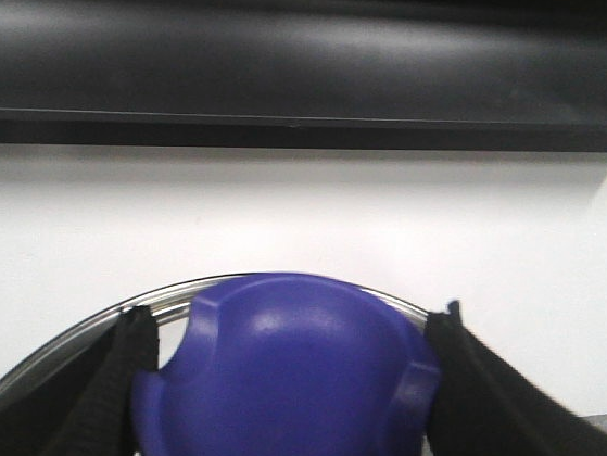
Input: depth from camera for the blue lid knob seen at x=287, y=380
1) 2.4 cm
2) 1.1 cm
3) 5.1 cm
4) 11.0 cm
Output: 4
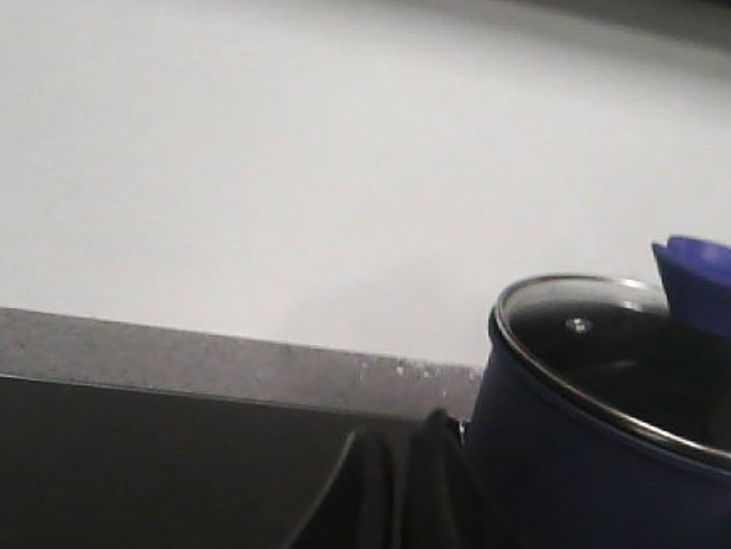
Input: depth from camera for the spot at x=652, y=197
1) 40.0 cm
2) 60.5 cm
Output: 2
